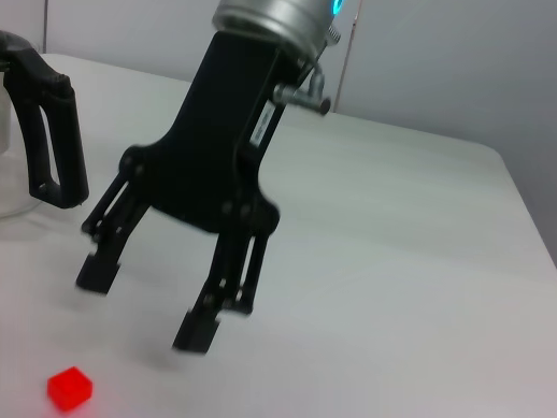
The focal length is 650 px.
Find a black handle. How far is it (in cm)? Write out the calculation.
Location: (46, 145)
Opposite edges: (24, 39), (70, 208)
Size in pixels = sqrt((70 - 24)**2 + (208 - 39)**2) = 175 px
True size ~ 12.0 cm
Distance from the camera = focal length * true size / size in pixels = 650 * 12.0 / 175 = 44.6 cm
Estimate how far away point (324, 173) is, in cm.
64.0
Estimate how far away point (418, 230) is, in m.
0.563
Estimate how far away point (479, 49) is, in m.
0.795
